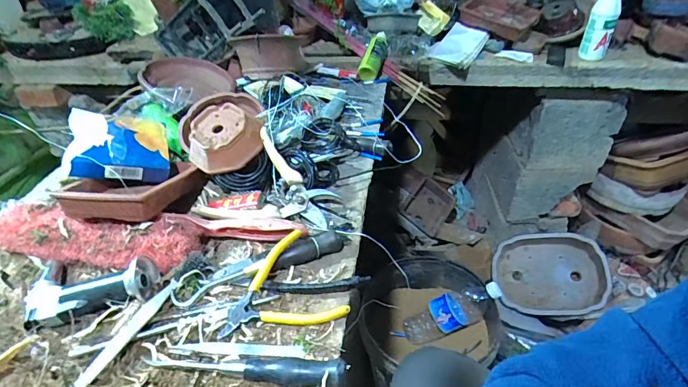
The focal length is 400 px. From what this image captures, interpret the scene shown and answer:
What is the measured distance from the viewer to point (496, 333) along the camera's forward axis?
838 millimetres

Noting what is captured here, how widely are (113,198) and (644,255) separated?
128.5cm

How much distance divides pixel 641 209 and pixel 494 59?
0.56 meters

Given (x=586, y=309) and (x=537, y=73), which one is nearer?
(x=537, y=73)

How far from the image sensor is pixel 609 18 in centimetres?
76.3

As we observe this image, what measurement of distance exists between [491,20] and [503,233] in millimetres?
574

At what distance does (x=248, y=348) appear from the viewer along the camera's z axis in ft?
1.18

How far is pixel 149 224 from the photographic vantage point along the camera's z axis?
0.45 metres

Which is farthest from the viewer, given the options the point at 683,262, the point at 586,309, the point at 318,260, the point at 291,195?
the point at 683,262

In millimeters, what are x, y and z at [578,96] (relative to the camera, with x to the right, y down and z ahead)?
(506, -209, 866)

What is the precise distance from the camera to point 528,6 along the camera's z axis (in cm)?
84.8

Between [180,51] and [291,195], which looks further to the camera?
[180,51]

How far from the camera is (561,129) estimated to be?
2.991 feet

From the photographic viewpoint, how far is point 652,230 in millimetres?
989

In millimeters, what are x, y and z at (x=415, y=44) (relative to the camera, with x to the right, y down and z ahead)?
(134, -281, 756)

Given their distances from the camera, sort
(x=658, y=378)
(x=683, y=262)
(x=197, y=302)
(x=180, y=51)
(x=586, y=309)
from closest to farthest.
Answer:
(x=658, y=378) < (x=197, y=302) < (x=180, y=51) < (x=586, y=309) < (x=683, y=262)

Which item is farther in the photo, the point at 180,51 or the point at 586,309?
the point at 586,309

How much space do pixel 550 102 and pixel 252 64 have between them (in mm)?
639

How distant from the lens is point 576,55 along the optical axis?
843 millimetres

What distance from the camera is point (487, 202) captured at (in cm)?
124.5

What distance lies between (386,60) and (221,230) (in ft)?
1.71

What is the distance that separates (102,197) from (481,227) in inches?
43.85

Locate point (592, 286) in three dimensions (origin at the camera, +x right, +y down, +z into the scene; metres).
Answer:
(0.595, 0.223, 0.961)
